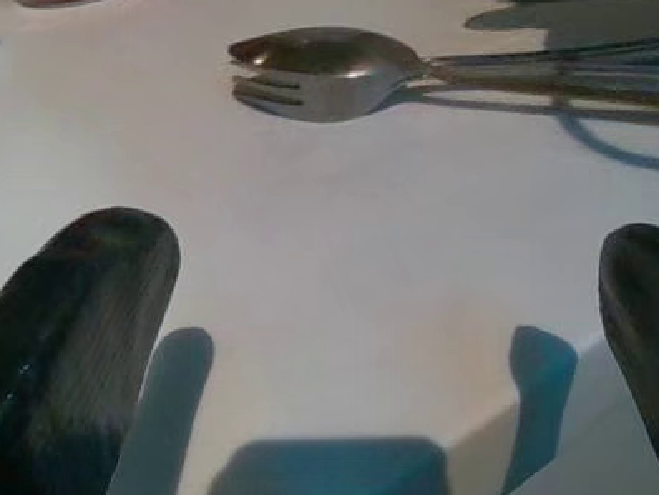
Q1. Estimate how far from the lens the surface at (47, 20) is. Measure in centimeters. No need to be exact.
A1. That's 35 cm.

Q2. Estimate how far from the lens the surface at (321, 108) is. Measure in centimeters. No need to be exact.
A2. The camera is 22 cm from the surface at (321, 108).

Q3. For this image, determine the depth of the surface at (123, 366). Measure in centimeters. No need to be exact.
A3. I'd say 9 cm.

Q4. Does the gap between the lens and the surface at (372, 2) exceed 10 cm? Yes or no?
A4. Yes

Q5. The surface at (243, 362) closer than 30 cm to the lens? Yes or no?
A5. Yes

